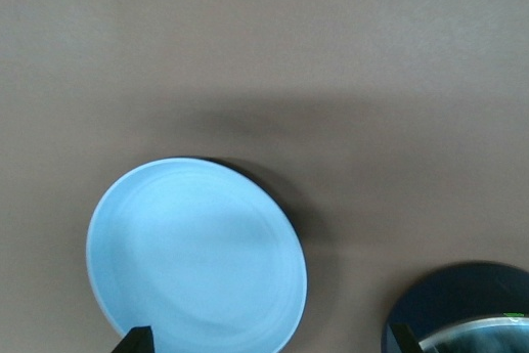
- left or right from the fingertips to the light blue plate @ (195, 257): Left
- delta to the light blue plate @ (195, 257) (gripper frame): Left 8.1 cm, down 2.8 cm and forward 20.1 cm
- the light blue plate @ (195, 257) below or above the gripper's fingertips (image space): Above
